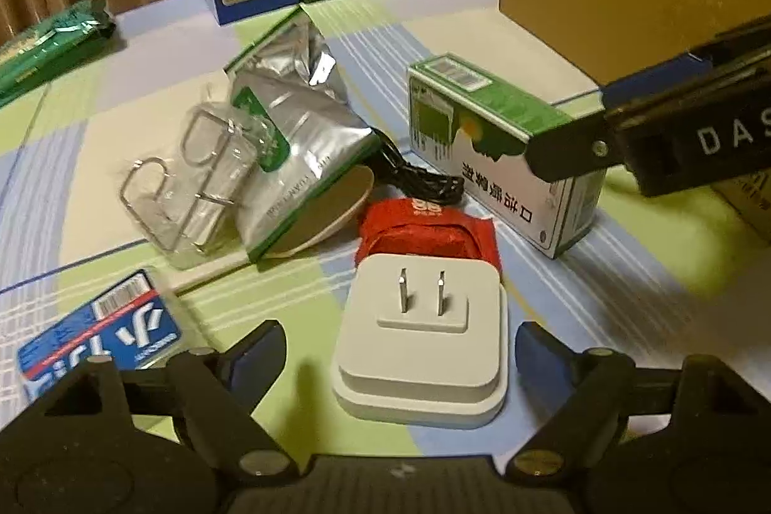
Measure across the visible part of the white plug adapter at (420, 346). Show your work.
Physical size ≈ 6.2 cm
Opposite edges: (415, 423), (427, 256)
Size in the image = √((427 - 415)² + (423 - 256)²) = 167 px
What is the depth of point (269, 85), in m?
0.24
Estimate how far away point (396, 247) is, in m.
0.20
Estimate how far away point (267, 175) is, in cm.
21.8
